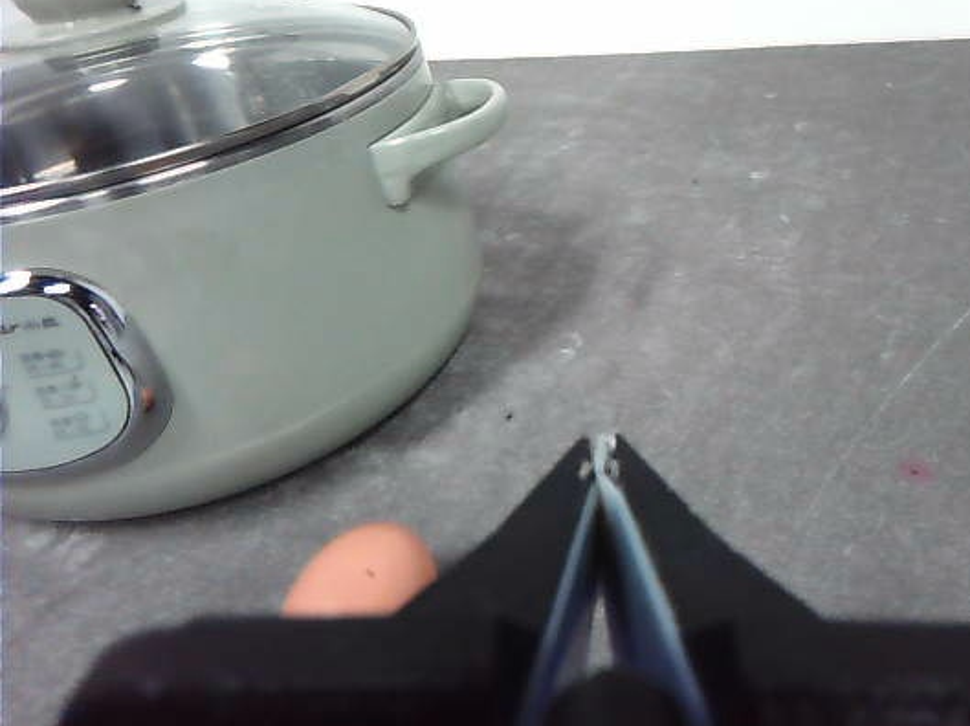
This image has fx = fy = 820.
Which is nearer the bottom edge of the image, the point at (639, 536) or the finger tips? The point at (639, 536).
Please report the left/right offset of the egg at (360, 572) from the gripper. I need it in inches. Left by 2.7 inches.
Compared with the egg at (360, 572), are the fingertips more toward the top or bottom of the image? Top.
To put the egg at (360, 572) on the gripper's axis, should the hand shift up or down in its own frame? Down.
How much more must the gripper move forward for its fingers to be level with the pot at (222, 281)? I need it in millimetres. 135 millimetres.
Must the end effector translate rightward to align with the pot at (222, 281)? Nope.
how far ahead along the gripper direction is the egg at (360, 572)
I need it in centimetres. 7.8 centimetres.
